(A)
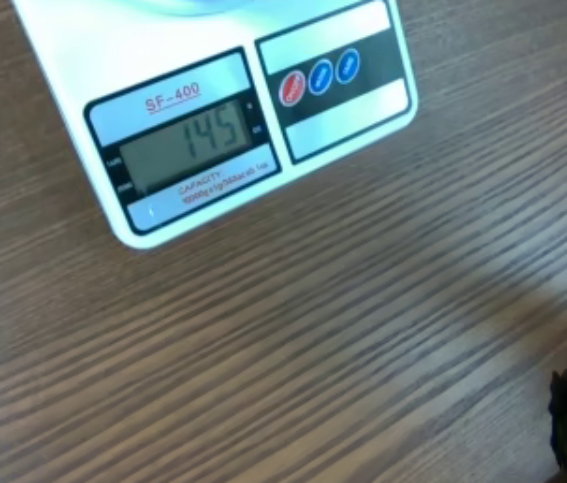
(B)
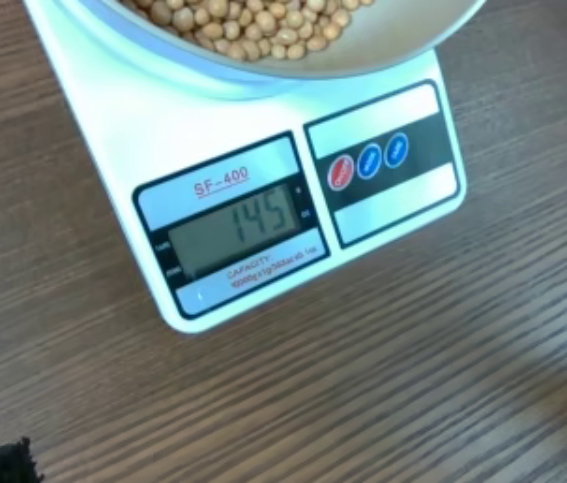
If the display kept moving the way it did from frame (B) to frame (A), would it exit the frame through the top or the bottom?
the top
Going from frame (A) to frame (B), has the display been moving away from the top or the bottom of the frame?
the top
